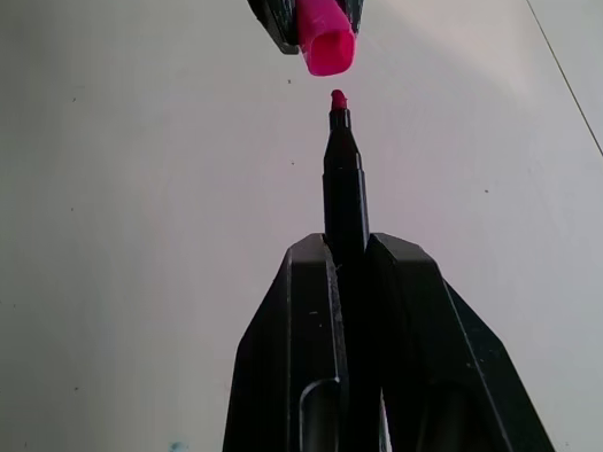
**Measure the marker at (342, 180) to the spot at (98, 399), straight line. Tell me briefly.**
The distance is about 103 mm.

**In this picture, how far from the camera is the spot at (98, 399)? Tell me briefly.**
Somewhere near 137 mm.

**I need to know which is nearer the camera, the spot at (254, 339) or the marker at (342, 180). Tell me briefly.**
That would be the spot at (254, 339).

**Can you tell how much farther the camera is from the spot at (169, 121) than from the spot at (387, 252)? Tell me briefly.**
Around 106 mm, I think.

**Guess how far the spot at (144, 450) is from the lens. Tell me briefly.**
133 mm from the camera.

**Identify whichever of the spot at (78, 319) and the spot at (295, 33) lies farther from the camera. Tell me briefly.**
The spot at (78, 319), it's more distant.

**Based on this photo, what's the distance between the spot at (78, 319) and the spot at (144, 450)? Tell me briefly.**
It's about 47 mm.

